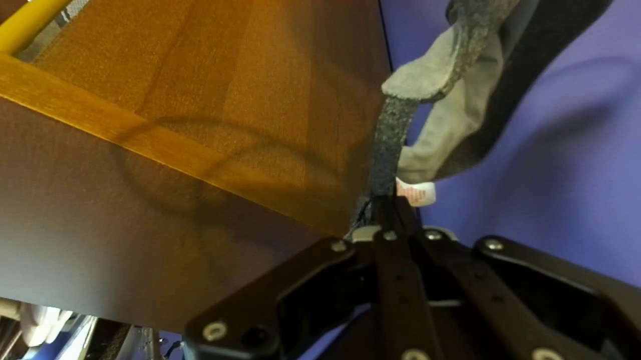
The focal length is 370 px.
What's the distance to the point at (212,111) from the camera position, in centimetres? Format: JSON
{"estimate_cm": 32.0}
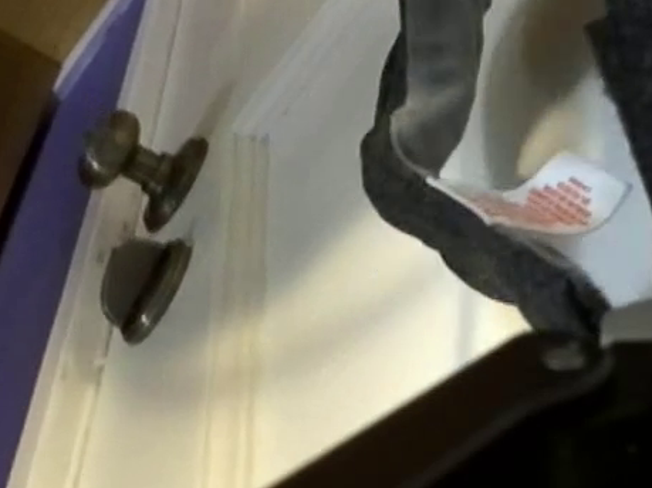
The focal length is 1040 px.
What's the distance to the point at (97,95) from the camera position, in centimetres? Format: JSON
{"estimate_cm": 131.3}
